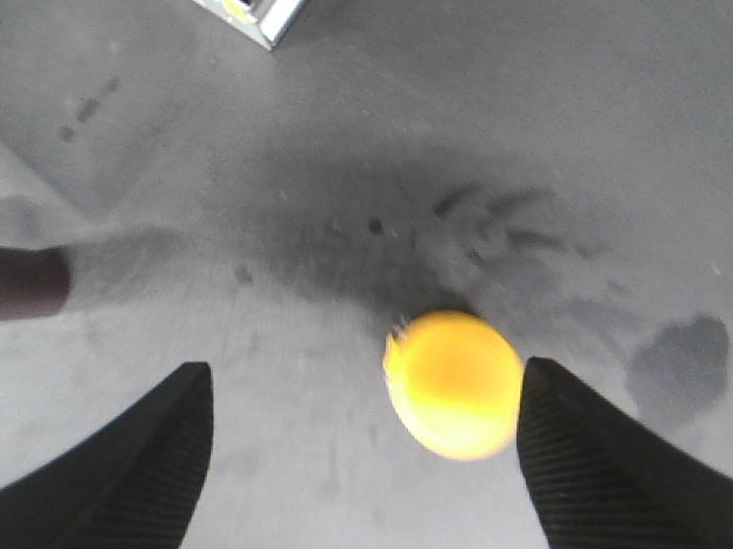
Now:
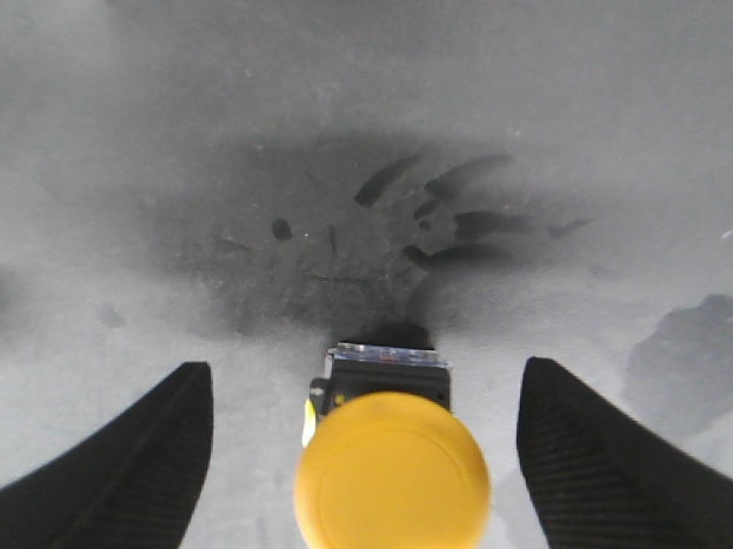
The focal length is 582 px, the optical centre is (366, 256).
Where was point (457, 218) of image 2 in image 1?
[508, 233]
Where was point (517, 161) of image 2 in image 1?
[558, 197]
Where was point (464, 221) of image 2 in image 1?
[513, 236]
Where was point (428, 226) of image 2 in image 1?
[486, 237]
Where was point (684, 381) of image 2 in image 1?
[675, 381]
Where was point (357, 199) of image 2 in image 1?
[434, 211]
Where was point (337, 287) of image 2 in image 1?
[411, 274]
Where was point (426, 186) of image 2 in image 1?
[487, 207]
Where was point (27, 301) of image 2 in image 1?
[184, 257]
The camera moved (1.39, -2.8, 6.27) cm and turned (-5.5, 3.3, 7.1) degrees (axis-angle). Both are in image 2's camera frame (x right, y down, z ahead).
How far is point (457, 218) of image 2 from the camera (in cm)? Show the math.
In image 1: (508, 233)
Lens distortion: small
With the camera's turn undone = (508, 233) rotated by (5.5, -3.3, -7.1) degrees = (467, 162)
Disparity in y = 162 − 218 = -56 px
Pixels from centre = 162 − 256 = -94 px
Depth = (focal length × move down − pixels from centre × move ahead) / disparity = (582 × (-2.8) − (-94) × 6.27) / (-56) = (-1629.6 − (-589.38)) / (-56) = -1040.22 / (-56) = 18.6 cm
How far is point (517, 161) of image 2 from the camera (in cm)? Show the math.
In image 1: (558, 197)
Lens distortion: small
With the camera's turn undone = (558, 197) rotated by (5.5, -3.3, -7.1) degrees = (512, 120)
Disparity in y = 120 − 161 = -41 px
Pixels from centre = 120 − 256 = -136 px
Depth = (focal length × move down − pixels from centre × move ahead) / disparity = (582 × (-2.8) − (-136) × 6.27) / (-41) = (-1629.6 − (-852.72)) / (-41) = -776.88 / (-41) = 18.9 cm
